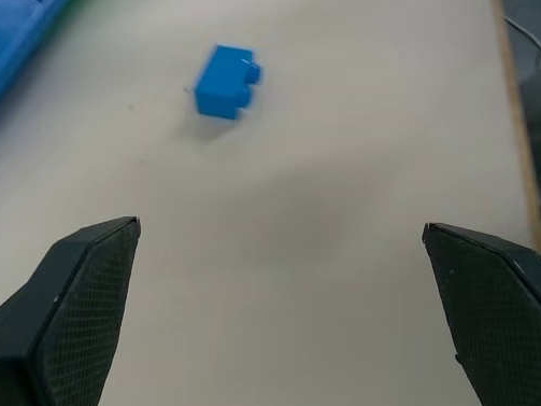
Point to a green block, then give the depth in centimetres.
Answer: I'd need a view that shows the green block, and this one doesn't.
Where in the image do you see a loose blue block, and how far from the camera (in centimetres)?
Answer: (x=227, y=83), 19.3 cm
